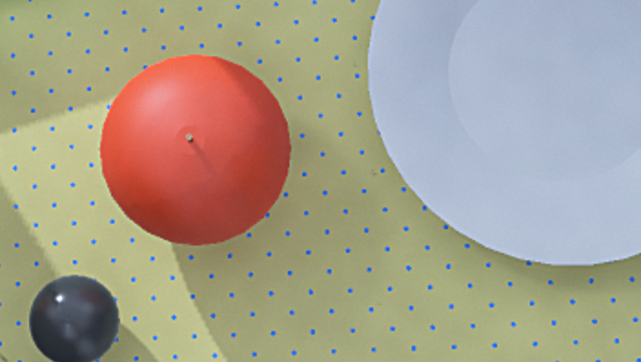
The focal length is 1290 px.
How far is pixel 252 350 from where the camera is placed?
0.586 metres

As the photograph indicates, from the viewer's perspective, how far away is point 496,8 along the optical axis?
59.9 cm

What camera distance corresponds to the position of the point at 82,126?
1.938ft

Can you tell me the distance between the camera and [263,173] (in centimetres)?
52.9

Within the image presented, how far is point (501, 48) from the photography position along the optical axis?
1.961 ft
